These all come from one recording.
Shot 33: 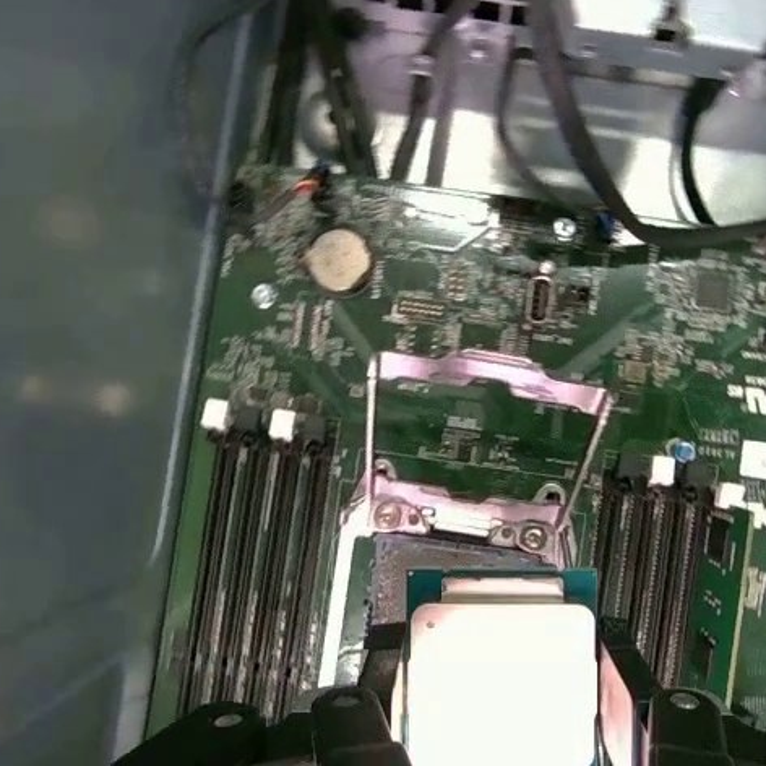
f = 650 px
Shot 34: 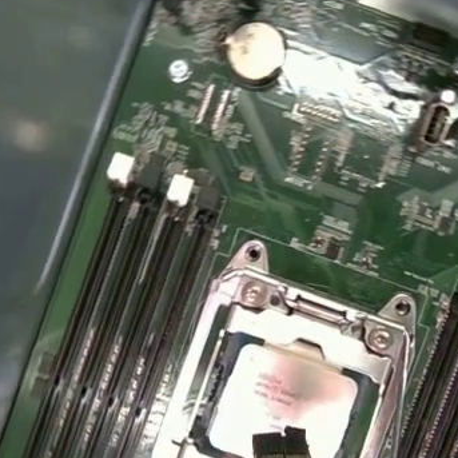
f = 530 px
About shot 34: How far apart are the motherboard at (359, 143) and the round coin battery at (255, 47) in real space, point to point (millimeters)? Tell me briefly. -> I'd say 49 millimetres.
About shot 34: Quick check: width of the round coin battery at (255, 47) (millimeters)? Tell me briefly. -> It's about 21 millimetres across.
